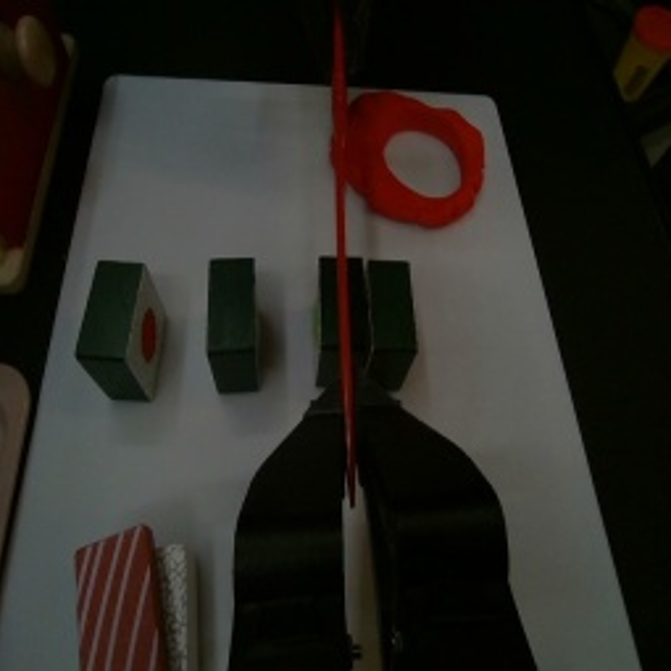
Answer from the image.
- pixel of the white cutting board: (538, 396)
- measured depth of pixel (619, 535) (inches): 8.0
